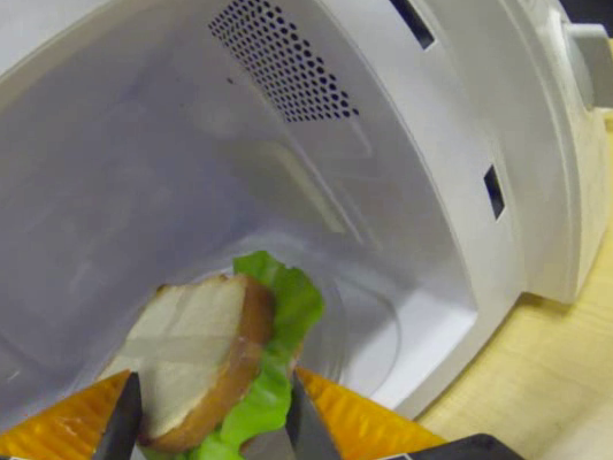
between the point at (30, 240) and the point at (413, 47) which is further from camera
The point at (30, 240).
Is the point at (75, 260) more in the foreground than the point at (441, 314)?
No.
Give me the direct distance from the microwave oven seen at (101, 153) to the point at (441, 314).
27.7 cm.
